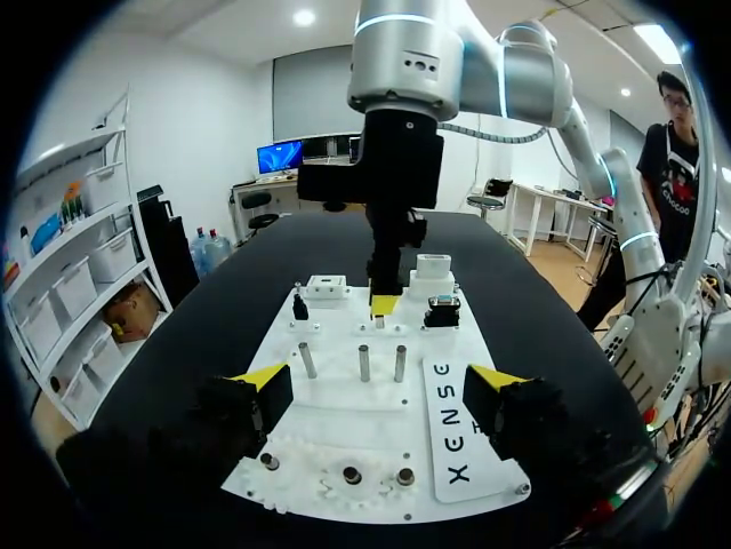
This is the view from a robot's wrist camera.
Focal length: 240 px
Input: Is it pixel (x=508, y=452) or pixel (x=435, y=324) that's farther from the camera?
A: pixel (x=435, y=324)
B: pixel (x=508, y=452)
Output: A
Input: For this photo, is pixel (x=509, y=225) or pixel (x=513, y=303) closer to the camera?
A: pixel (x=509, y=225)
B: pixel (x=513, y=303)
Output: B
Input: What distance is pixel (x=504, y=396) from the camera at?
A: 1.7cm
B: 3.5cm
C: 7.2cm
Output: C
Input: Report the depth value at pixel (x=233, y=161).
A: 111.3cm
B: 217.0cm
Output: B
